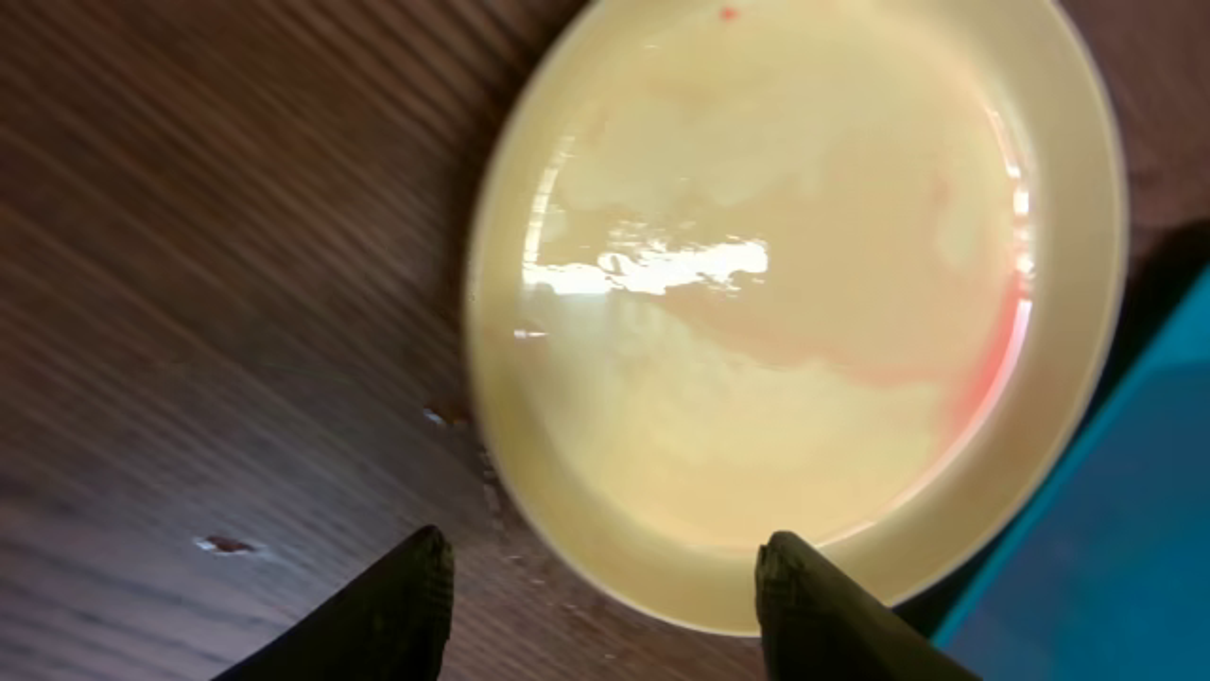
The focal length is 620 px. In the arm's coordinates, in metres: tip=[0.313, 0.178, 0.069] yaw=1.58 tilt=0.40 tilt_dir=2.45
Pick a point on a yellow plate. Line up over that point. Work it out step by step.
Yellow plate: pixel (796, 286)
Where the gripper would land: (538, 434)
Gap right in the picture ≈ 0.078 m
Gap up in the picture ≈ 0.037 m
Picture right, in the arm's axes = (cos(yaw), sin(yaw)) = (cos(1.58), sin(1.58)) = (-0.009, 1.000)
Picture up, in the arm's axes = (-sin(yaw), cos(yaw)) = (-1.000, -0.009)
Move = gap right * picture right + gap up * picture up = 0.078 * (-0.009, 1.000) + 0.037 * (-1.000, -0.009) = (-0.038, 0.078) m
Goal = tip + move = (0.313, 0.178) + (-0.038, 0.078) = (0.275, 0.256) m
Distance to move = sqrt((-0.038)^2 + 0.078^2) = 0.087 m
Lined up to begin with (within 0.02 m)? 0.087 >= 0.02, so no
